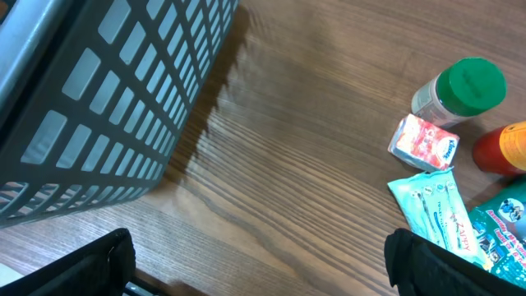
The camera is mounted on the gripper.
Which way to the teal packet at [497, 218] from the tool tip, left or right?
right

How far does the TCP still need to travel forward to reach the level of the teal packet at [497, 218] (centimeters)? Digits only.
19.0

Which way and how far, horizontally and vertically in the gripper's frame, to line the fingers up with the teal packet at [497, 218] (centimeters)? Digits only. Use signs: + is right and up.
[29.5, -15.3]

